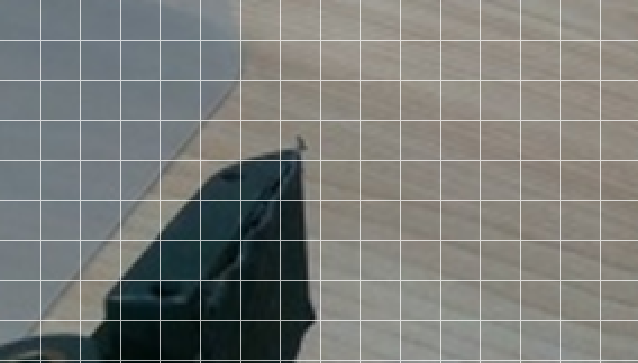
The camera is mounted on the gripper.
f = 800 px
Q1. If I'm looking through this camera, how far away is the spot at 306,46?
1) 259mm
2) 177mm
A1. 1

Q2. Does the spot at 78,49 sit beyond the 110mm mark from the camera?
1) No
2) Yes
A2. 2

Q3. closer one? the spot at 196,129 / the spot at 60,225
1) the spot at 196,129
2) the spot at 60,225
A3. 2

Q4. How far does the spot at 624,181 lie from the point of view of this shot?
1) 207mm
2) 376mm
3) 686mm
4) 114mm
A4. 1

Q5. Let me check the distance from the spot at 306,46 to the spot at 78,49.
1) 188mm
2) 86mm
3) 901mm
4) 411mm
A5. 2

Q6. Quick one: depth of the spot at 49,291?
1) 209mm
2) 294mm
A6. 1

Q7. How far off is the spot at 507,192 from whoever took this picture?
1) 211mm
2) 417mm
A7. 1

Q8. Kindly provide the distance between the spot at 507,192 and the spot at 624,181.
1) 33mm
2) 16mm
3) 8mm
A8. 1

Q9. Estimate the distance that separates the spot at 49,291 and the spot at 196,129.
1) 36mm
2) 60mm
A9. 2

